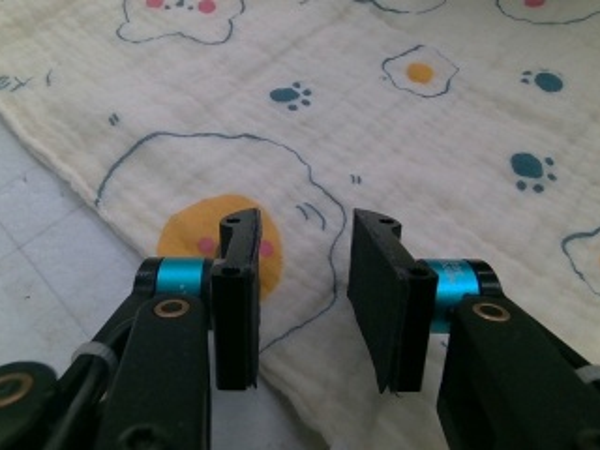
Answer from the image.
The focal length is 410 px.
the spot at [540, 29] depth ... 7.6 inches
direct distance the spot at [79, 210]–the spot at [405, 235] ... 3.9 inches
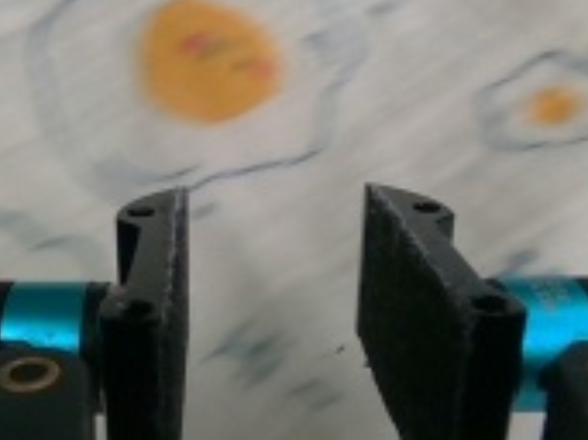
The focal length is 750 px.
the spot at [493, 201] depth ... 6.4 inches
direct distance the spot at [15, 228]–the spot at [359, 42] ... 3.6 inches
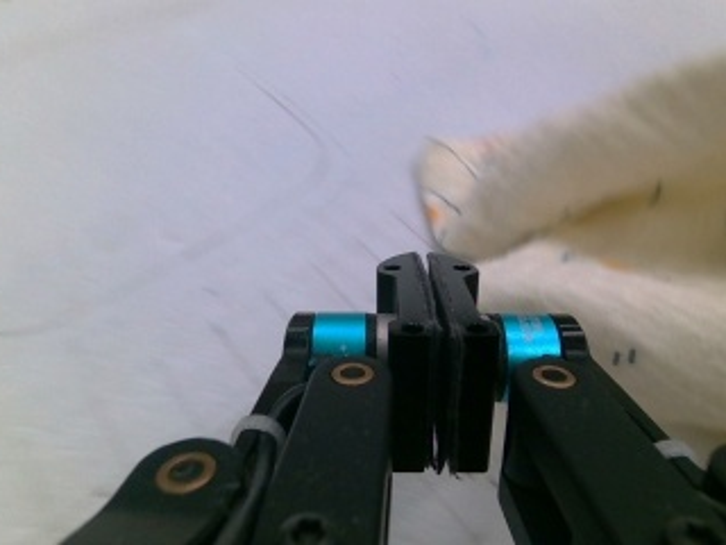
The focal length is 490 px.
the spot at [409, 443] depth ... 3.2 inches
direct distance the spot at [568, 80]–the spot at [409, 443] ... 9.5 inches
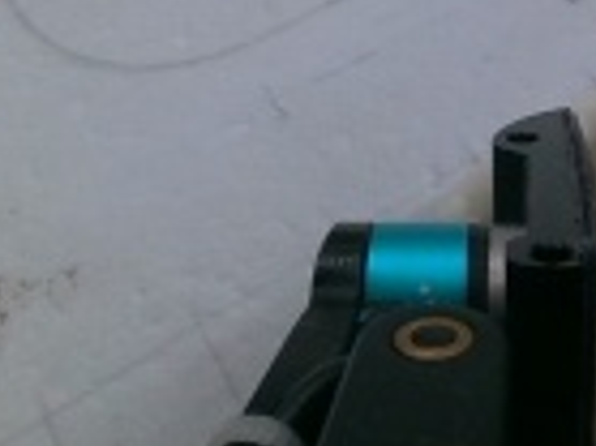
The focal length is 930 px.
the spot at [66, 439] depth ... 4.6 inches
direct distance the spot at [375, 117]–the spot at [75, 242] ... 1.6 inches
